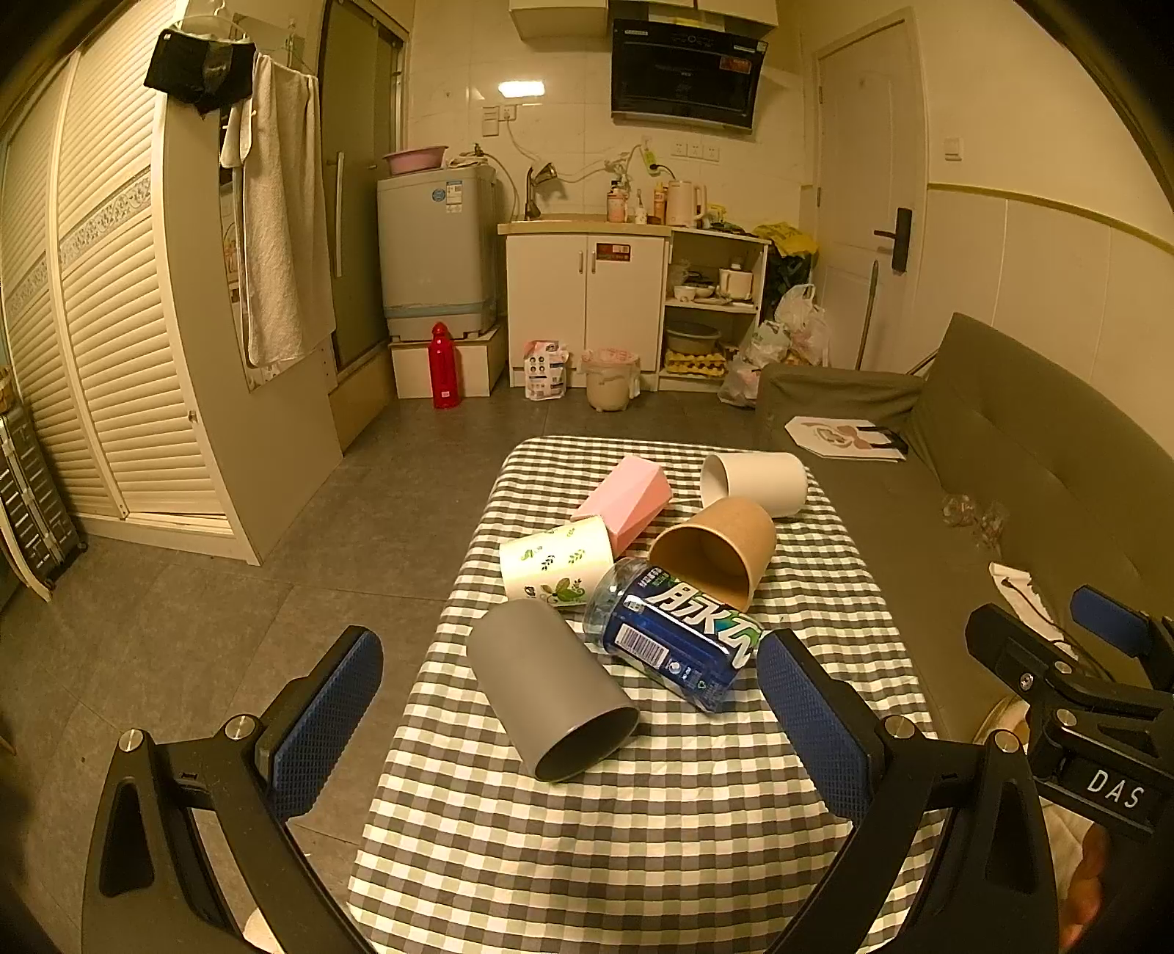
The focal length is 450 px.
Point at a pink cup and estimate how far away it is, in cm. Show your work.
Pixel: (624, 500)
Edges: (603, 480), (649, 522)
Size in the image = sqrt((649 - 603)^2 + (522 - 480)^2) = 62 px
Physical size ≈ 5.7 cm
Distance from the camera = focal length * physical size / size in the image = 450 * 5.7 / 62 = 41.4 cm
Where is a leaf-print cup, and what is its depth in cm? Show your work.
Pixel: (556, 563)
Edges: (502, 582), (613, 554)
Size in the image = sqrt((613 - 502)^2 + (582 - 554)^2) = 114 px
Physical size ≈ 8.4 cm
Distance from the camera = focal length * physical size / size in the image = 450 * 8.4 / 114 = 33.2 cm
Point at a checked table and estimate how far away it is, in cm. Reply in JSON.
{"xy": [661, 808], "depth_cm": 22.0}
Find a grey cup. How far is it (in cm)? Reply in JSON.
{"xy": [547, 694], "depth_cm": 22.2}
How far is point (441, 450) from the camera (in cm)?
162.4
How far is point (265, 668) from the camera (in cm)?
80.8
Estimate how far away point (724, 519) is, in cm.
32.0
